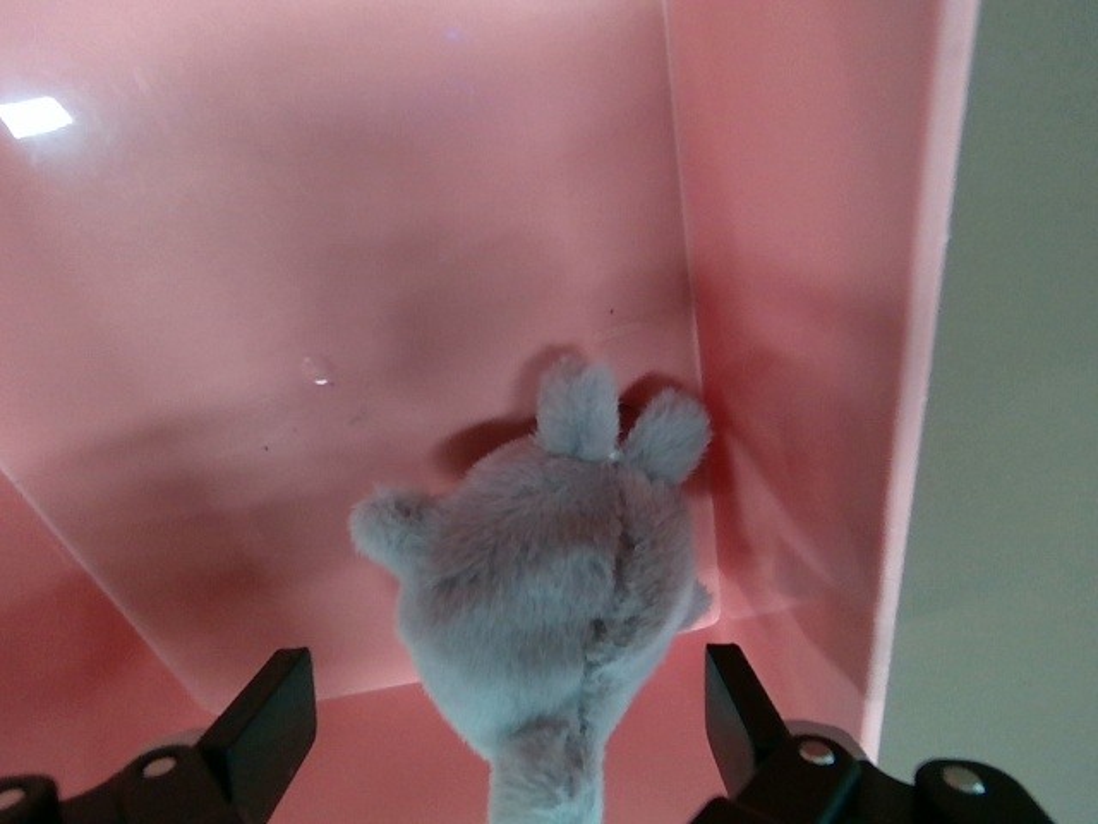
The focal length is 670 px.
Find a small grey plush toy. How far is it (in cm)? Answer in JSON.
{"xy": [551, 587], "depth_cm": 16.4}
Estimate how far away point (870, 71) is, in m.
0.077
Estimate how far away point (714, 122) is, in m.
0.133
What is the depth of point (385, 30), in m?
0.146
